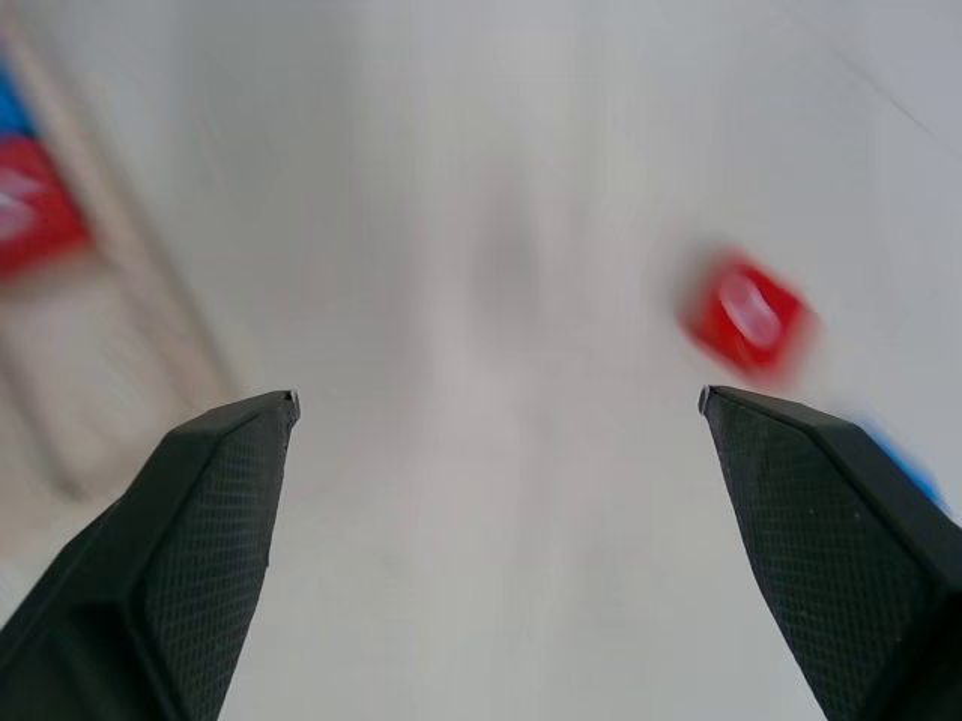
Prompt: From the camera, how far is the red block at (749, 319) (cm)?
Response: 18.8 cm

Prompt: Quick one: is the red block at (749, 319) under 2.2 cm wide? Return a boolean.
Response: false

